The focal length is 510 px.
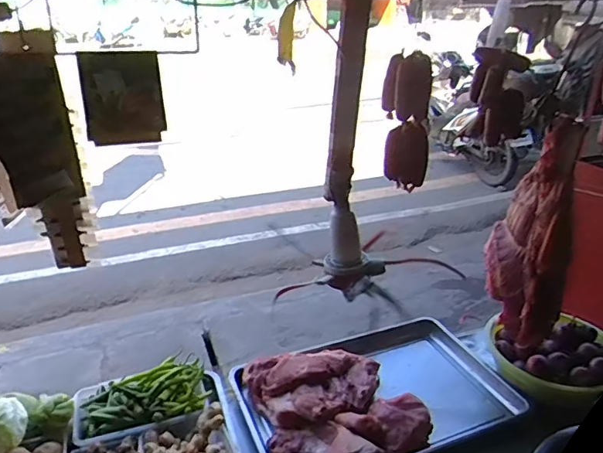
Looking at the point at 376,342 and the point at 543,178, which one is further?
the point at 376,342

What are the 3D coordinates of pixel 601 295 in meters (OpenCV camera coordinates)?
(0.741, 0.171, 1.253)

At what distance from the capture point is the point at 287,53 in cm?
70.5

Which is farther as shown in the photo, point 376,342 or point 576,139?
point 376,342

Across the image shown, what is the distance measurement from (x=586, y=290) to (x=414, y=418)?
568mm

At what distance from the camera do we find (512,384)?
1.158 m

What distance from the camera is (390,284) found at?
2.903m

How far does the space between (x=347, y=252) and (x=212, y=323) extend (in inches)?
77.79

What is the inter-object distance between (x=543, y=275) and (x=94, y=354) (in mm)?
2169

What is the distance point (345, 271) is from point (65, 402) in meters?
0.605

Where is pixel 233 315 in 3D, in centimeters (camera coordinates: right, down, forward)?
(-37.4, 49.4, 280.2)

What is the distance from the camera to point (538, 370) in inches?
42.71

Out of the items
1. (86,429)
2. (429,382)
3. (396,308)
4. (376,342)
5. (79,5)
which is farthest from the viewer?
(396,308)

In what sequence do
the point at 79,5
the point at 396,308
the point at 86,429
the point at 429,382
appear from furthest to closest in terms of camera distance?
the point at 396,308, the point at 429,382, the point at 86,429, the point at 79,5

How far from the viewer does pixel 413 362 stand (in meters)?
1.280

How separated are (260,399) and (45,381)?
1.739 m

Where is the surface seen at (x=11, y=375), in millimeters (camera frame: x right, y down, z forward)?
(-1357, 698, 2377)

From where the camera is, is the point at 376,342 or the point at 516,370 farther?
the point at 376,342

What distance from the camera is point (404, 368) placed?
4.104ft

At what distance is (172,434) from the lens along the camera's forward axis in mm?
989

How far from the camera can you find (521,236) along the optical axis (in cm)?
107.5

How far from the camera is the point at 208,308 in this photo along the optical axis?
2.886 meters

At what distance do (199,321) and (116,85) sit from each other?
7.284ft
